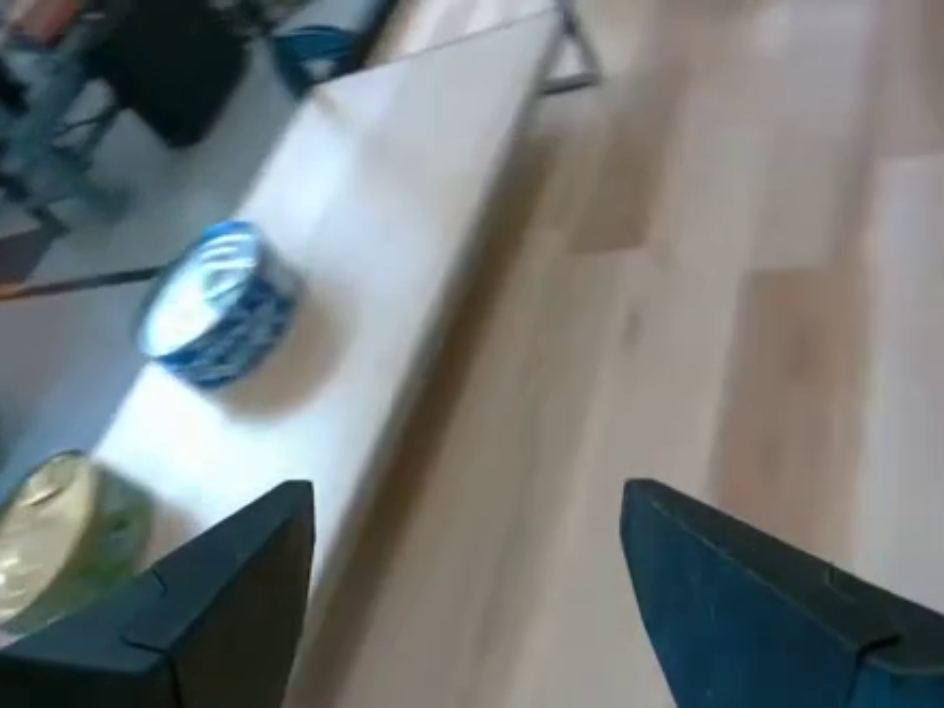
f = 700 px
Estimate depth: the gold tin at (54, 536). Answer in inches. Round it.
roughly 12 inches
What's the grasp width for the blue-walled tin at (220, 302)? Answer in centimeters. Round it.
roughly 8 centimeters
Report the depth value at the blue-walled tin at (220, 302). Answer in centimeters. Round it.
roughly 33 centimeters
